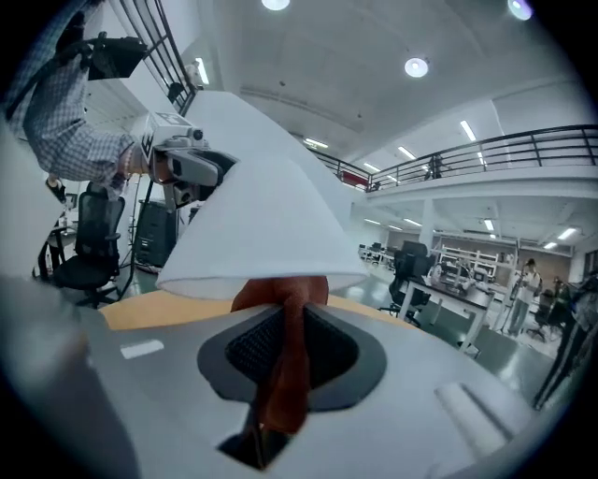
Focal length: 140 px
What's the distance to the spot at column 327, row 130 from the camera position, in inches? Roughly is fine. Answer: ~198 inches
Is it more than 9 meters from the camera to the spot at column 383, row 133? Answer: no
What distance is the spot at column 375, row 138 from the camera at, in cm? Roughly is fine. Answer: ~428 centimeters
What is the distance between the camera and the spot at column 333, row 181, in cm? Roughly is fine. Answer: ~277 centimeters
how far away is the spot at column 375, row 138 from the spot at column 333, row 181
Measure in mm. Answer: ~3636 millimeters
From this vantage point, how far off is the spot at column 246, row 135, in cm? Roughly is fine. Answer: ~210 centimeters
